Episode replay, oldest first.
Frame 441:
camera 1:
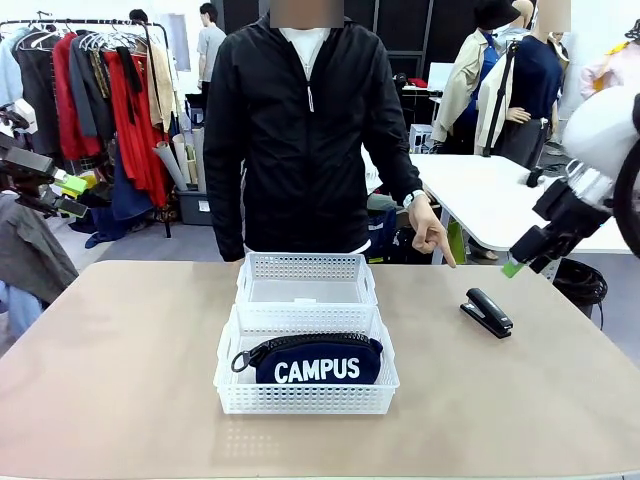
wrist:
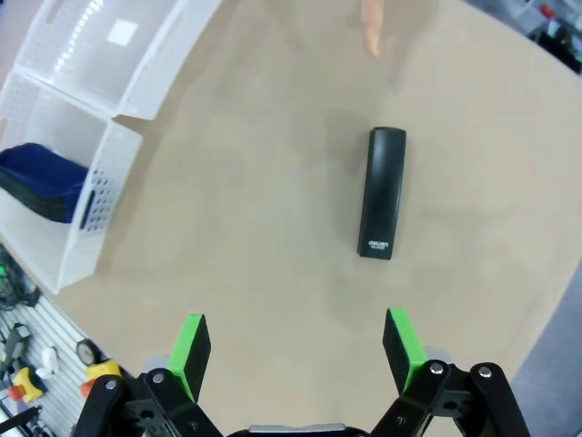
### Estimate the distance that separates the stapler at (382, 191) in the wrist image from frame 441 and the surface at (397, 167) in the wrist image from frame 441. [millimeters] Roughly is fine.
23 millimeters.

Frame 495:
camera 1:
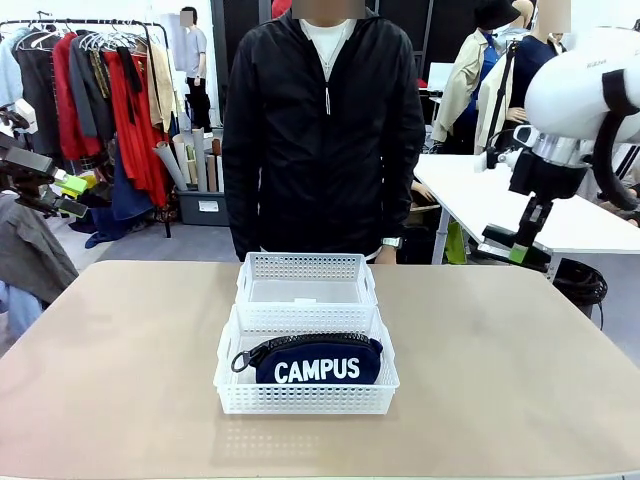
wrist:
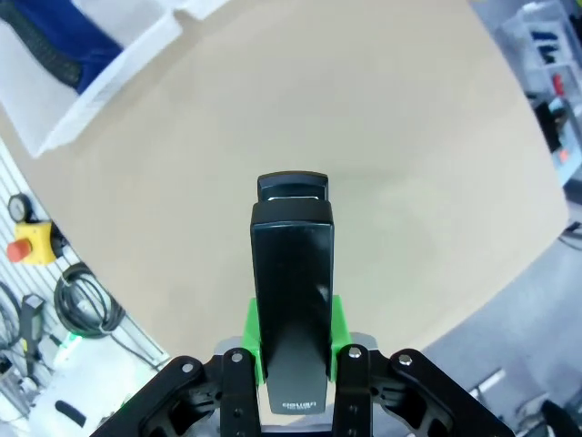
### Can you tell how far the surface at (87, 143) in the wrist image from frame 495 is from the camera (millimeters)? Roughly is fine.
340 millimeters.

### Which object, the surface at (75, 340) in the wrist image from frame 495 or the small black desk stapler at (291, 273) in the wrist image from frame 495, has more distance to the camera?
The surface at (75, 340) in the wrist image from frame 495.

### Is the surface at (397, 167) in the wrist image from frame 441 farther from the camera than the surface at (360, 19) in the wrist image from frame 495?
No.

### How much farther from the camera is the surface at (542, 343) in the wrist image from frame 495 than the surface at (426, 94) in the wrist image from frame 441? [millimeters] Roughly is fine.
1262 millimeters.

